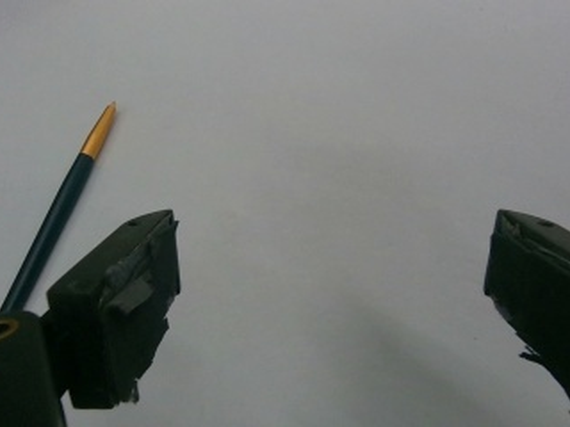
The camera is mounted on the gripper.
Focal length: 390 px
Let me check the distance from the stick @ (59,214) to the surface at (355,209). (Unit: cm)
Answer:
Approx. 12.8cm
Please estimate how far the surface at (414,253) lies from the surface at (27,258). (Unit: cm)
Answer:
Approx. 15.4cm
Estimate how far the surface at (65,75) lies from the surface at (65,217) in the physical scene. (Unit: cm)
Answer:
Approx. 11.3cm
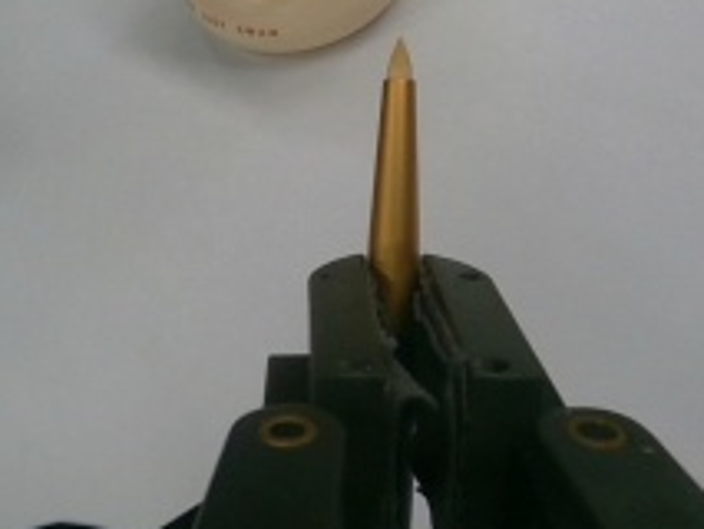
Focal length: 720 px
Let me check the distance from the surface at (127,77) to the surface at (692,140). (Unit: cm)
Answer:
Approx. 23.1cm
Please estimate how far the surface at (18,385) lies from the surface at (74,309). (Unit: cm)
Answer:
Approx. 3.3cm
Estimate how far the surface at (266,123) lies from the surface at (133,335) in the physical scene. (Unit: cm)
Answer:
Approx. 9.9cm
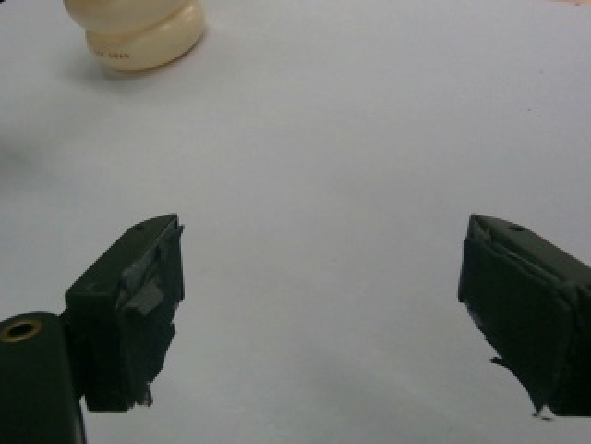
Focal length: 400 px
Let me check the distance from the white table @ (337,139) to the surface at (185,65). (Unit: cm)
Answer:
Approx. 16.1cm
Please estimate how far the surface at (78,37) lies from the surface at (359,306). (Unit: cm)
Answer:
Approx. 39.1cm
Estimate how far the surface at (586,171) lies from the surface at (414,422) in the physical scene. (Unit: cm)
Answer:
Approx. 15.3cm
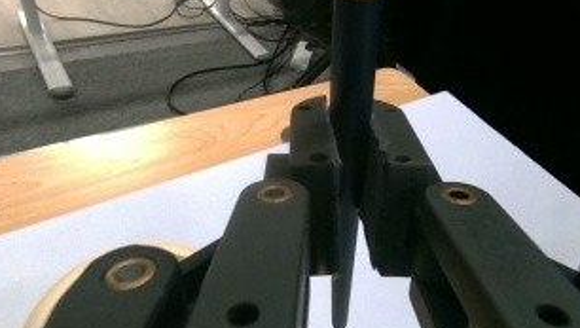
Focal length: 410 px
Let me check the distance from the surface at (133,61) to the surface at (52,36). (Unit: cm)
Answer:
Approx. 30.9cm
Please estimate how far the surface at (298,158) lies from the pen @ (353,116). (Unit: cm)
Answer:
Approx. 2.1cm
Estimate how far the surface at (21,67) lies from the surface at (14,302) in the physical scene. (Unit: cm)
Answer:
Approx. 142.7cm
